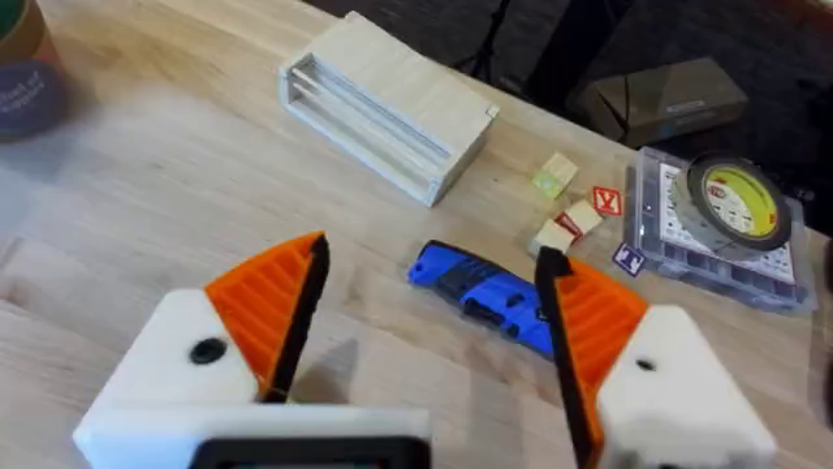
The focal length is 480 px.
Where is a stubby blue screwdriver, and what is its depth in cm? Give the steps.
Pixel: (484, 298)
Edges: (477, 320), (505, 269)
Size in pixels = sqrt((505 - 477)^2 + (320 - 269)^2) = 58 px
Physical size ≈ 4.9 cm
Distance = focal length * physical size / size in pixels = 480 * 4.9 / 58 = 40.6 cm
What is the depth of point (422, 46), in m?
1.825
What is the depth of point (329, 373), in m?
0.375
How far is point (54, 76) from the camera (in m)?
0.396
